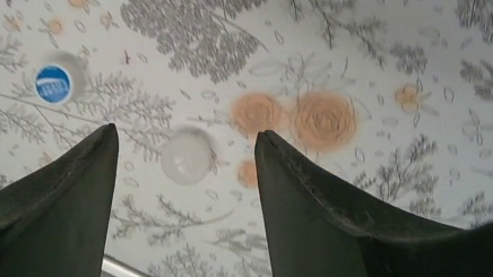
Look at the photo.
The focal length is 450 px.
1. Edge to edge, how wide is the white cap at x=188, y=155? Use inches. Return JSON.
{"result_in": 1.5}
2. How distant is the blue cap at x=52, y=83 from the white cap at x=188, y=155? Use inches. Return JSON.
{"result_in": 4.0}
